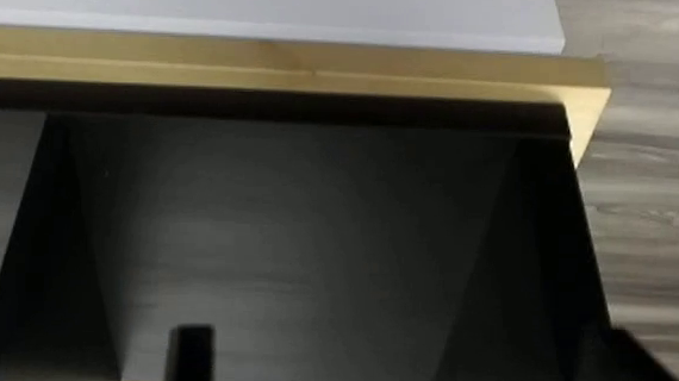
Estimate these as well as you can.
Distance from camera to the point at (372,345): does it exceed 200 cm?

no

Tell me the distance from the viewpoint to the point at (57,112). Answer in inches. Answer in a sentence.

From the viewpoint of this photo, the point at (57,112) is 25.5 in away.

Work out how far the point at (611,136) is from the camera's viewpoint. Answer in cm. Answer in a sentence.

The range from the camera to the point at (611,136) is 198.4 cm.

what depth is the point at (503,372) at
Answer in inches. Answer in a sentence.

The point at (503,372) has a depth from the camera of 26.2 in.

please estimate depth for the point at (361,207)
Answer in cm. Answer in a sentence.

The distance between the lens and the point at (361,207) is 72.7 cm.

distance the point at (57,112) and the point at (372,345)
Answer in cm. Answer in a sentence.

The direct distance between the point at (57,112) and the point at (372,345) works out to 40.0 cm.

